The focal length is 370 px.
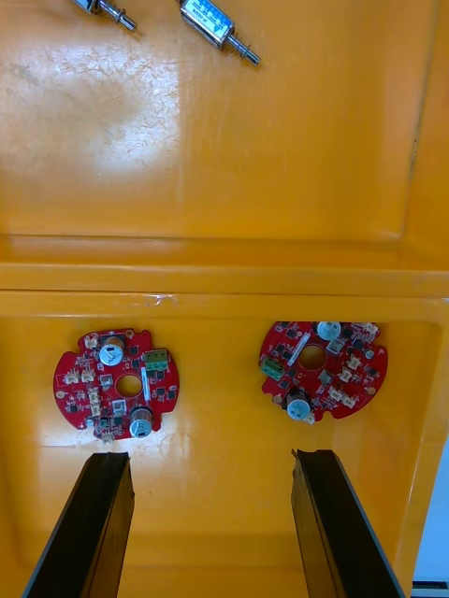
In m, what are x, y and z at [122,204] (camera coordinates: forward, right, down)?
(0.245, -0.062, -0.057)

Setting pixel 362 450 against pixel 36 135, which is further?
pixel 362 450

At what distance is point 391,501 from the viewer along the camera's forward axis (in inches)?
10.02

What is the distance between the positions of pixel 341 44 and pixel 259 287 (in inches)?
6.24

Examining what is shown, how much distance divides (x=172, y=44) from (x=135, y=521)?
1.214 feet

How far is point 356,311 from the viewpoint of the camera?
0.198m

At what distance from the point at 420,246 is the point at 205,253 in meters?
0.137

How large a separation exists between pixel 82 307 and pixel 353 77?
0.698 ft

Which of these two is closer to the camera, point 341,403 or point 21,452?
point 341,403

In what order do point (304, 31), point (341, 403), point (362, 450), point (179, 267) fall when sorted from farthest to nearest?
1. point (362, 450)
2. point (341, 403)
3. point (304, 31)
4. point (179, 267)

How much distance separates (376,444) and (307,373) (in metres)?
0.081

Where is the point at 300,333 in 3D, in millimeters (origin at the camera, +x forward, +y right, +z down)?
(266, 62, 31)

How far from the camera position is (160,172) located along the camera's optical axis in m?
0.240

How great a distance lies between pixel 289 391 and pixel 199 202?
15.3 cm

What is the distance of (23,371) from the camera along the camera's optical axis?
278 mm

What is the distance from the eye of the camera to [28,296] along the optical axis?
19.6 cm

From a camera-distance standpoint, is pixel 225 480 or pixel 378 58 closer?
pixel 378 58

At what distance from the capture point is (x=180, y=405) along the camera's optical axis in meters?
0.288

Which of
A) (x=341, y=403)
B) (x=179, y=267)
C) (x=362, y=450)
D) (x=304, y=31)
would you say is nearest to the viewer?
(x=179, y=267)

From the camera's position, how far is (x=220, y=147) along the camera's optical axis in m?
0.236

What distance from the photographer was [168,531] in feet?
1.064

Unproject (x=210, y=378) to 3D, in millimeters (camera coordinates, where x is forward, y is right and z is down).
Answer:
(281, -3, 68)

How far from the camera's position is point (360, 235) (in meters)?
0.251
